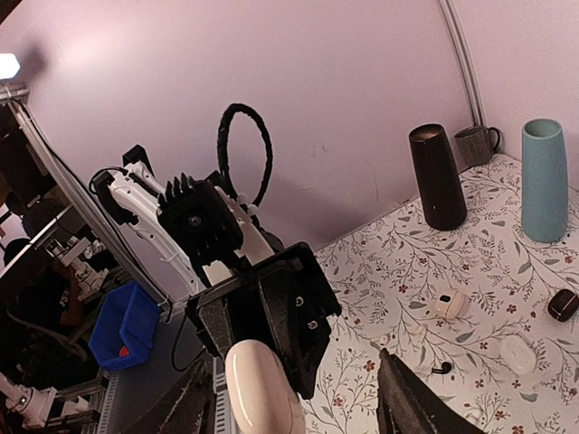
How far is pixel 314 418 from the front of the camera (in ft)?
1.337

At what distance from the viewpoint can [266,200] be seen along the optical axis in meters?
0.749

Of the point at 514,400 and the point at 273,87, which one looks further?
the point at 273,87

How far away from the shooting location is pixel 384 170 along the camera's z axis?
0.763 meters

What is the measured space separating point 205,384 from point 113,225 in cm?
74.7

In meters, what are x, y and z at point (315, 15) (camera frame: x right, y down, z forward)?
(0.053, -0.432, 0.572)

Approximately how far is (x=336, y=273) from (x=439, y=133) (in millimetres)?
359

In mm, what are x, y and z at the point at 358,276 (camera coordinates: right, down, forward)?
(141, 126, 621)

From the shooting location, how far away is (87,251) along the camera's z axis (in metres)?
1.157

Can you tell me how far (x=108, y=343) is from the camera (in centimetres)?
71.1

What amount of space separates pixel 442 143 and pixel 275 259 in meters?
0.441

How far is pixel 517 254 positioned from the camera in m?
0.457

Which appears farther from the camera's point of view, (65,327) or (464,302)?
(65,327)

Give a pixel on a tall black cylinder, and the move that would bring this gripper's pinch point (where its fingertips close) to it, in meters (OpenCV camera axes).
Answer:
[437,176], offset (0.276, -0.125, 0.443)

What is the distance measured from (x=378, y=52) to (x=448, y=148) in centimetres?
29.1

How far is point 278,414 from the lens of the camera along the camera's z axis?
0.345 ft

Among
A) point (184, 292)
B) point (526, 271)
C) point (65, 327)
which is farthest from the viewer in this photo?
point (65, 327)

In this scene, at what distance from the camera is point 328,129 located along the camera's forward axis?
0.695 meters
